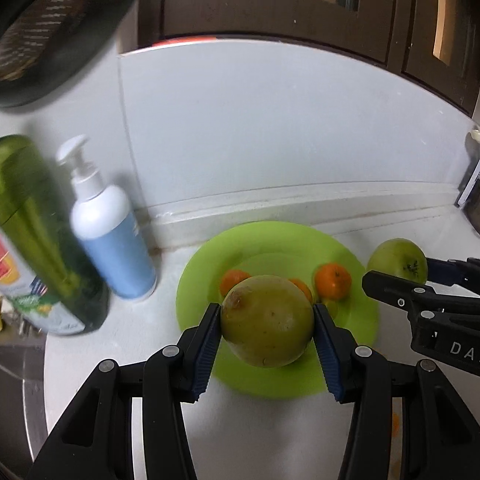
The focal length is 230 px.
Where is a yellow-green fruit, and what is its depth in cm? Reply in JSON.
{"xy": [266, 319], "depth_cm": 9.4}
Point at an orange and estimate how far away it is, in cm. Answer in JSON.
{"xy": [331, 279], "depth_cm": 23.1}
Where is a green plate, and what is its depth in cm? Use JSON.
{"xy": [288, 250], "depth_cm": 29.2}
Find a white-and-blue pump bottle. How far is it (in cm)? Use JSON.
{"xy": [103, 224], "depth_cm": 14.8}
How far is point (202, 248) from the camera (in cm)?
26.7
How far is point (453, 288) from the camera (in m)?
0.28
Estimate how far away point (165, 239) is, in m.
0.28
